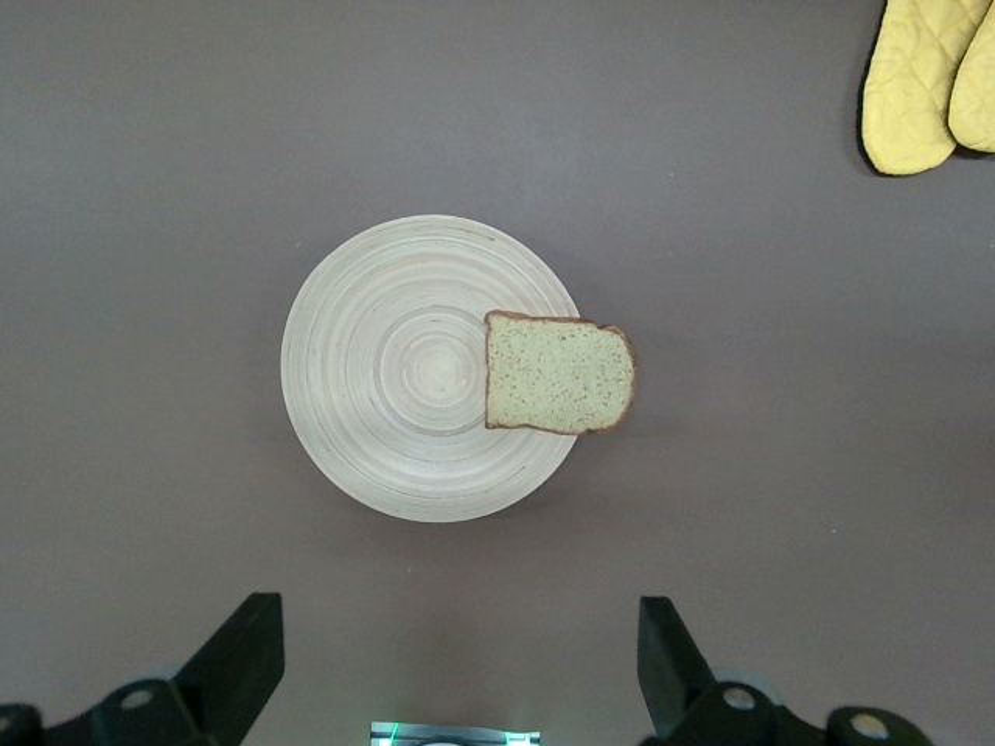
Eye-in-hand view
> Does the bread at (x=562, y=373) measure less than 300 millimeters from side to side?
yes
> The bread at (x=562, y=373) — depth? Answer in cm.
roughly 56.2 centimeters
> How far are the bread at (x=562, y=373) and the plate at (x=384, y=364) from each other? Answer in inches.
roughly 7.1 inches
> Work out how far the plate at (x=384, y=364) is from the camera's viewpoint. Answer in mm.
roughly 607 millimeters
